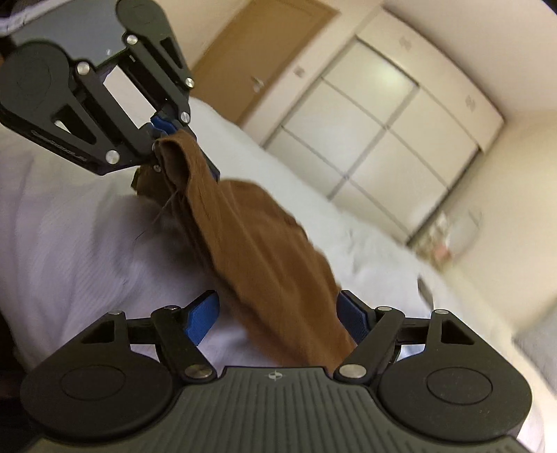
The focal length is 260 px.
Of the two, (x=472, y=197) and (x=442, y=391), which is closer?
(x=442, y=391)

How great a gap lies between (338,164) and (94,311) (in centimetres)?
247.1

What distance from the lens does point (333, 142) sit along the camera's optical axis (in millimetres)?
2332

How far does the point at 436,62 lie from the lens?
1.825 meters

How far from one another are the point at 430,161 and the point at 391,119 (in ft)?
1.905

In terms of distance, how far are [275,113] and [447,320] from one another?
100.76 inches

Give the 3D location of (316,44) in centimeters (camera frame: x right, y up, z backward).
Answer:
(37.2, 192.9, -200.5)

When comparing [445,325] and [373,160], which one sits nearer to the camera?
[445,325]

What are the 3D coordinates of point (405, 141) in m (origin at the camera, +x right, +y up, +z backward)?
(1.247, 0.941, -2.179)

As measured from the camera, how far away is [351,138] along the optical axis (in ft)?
7.503

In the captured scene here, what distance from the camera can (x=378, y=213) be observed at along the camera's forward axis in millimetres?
2412

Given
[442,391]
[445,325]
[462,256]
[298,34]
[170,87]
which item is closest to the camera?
[442,391]

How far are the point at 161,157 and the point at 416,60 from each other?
2.912 meters

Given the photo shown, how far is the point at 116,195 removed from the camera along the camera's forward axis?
17.9 cm

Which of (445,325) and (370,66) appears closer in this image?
(445,325)

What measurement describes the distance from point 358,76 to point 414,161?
3.375 feet

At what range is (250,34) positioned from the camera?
2.046 meters

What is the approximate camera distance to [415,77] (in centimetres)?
194.9

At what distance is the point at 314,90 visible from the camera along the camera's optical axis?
2.219 m

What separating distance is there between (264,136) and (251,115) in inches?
10.37

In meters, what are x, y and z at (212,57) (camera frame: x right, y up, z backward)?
(-0.720, 1.936, -2.185)

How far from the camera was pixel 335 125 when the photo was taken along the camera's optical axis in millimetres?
2282

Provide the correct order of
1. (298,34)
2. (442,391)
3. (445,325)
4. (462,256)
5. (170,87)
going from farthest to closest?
1. (298,34)
2. (462,256)
3. (170,87)
4. (445,325)
5. (442,391)
